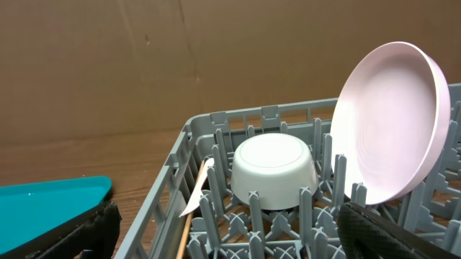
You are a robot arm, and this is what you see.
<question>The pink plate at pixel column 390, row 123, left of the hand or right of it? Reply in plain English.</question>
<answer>Confirmed: right.</answer>
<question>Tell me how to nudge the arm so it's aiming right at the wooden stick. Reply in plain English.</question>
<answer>2.1 in left and 6.5 in down in the gripper's frame.</answer>
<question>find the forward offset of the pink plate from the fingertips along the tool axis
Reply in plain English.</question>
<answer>Around 6.8 in to go.</answer>
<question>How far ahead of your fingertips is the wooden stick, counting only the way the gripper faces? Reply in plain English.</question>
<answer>It's 6.0 in.</answer>
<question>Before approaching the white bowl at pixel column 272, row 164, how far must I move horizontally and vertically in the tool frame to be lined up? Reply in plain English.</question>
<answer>The in-plane displacement from the gripper axis to the white bowl at pixel column 272, row 164 amounts to 2.0 in right and 3.2 in down.</answer>
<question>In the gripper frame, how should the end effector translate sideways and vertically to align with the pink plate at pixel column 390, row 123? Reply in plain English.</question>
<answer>In the gripper's frame, pointing the fingers straight at the pink plate at pixel column 390, row 123 calls for a shift of 7.2 in right and 1.3 in down.</answer>
